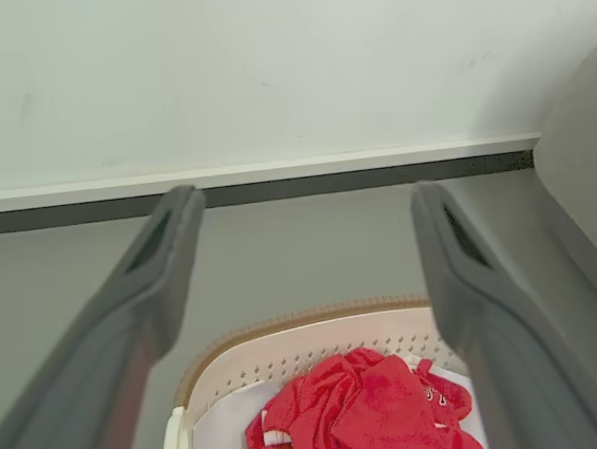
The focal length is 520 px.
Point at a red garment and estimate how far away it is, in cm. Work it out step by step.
Pixel: (359, 422)
Edges: (246, 440), (458, 423)
Size in the image = sqrt((458 - 246)**2 + (440 - 423)**2) = 213 px
Physical size ~ 17.4 cm
Distance from the camera = focal length * physical size / size in the image = 520 * 17.4 / 213 = 42.5 cm
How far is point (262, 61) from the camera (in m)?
0.632
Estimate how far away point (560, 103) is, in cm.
62.9
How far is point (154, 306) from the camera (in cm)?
8.0
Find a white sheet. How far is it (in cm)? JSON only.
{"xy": [213, 445], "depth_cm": 41.4}
